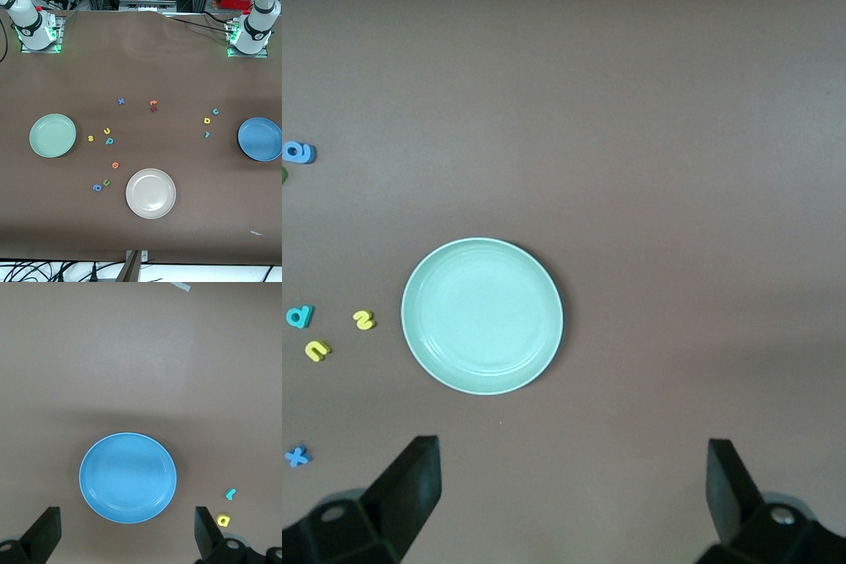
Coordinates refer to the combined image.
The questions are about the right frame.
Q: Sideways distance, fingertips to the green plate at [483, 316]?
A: That's 0.14 metres left.
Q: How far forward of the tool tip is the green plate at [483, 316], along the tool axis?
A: Close to 0.42 metres.
